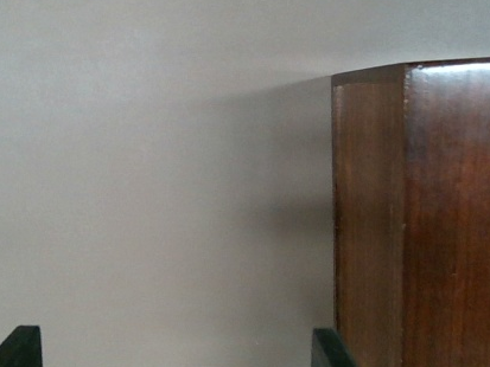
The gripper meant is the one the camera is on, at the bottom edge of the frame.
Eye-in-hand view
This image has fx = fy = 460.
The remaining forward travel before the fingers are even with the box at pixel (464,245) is 16.3 centimeters.
